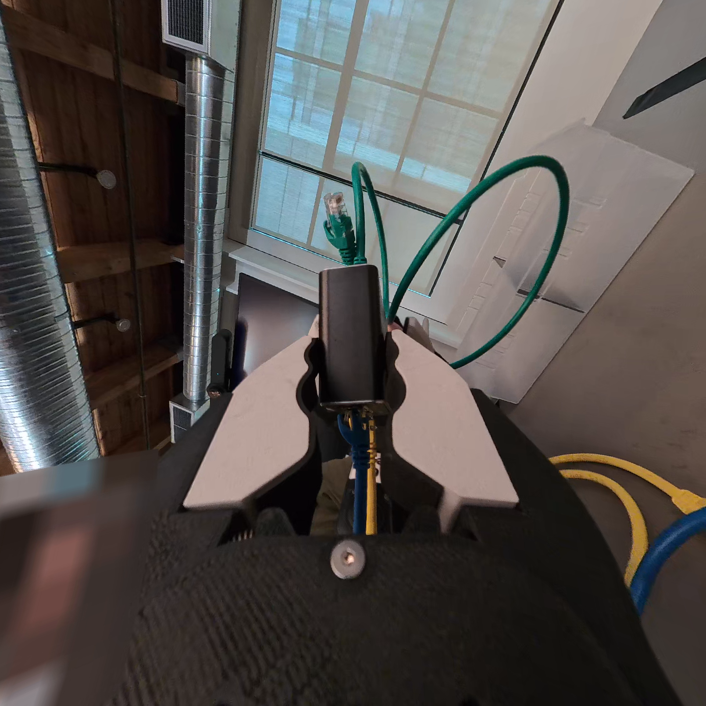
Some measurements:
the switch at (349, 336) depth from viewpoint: 0.4 ft
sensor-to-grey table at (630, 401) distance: 0.7 ft
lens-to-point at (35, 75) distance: 5.7 ft
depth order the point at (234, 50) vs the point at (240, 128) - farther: the point at (240, 128)
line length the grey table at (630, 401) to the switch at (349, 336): 0.7 ft
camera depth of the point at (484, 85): 7.2 ft
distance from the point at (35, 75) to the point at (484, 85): 9.6 ft
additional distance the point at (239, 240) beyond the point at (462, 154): 2.7 ft
